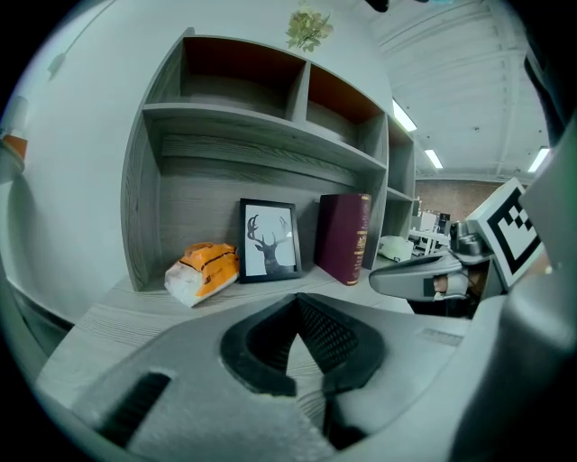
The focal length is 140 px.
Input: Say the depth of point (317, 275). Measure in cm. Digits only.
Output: 35.4
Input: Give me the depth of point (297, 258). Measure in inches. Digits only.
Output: 13.6
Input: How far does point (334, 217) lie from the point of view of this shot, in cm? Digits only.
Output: 35.1
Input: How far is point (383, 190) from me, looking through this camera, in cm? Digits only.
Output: 36.8
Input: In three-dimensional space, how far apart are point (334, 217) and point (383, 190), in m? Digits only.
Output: 0.196
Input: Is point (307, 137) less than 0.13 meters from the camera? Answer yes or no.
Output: no
